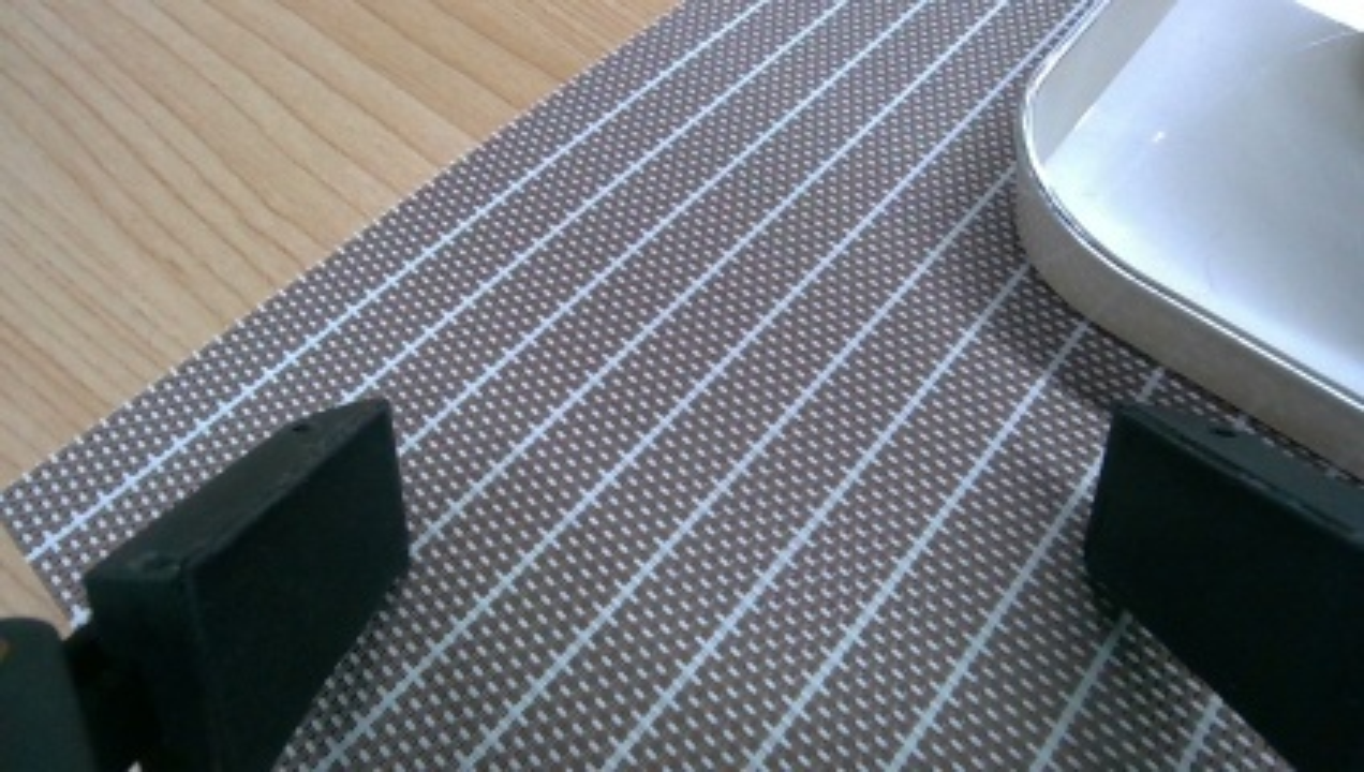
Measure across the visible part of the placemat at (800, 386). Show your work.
Physical span ≈ 15.9 cm
Edge pixels: (152, 386), (1191, 386)
Apparent span = 1191 - 152 = 1039 px
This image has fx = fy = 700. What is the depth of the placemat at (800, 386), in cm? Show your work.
Depth = focal length · physical span / apparent span = 700 · 15.9 / 1039 = 10.7 cm
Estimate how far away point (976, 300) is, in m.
0.113
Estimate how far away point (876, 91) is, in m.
0.135
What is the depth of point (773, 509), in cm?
9.7
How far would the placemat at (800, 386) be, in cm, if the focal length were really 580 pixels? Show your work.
Depth = focal length · physical span / apparent span = 580 · 15.9 / 1039 = 8.9 cm
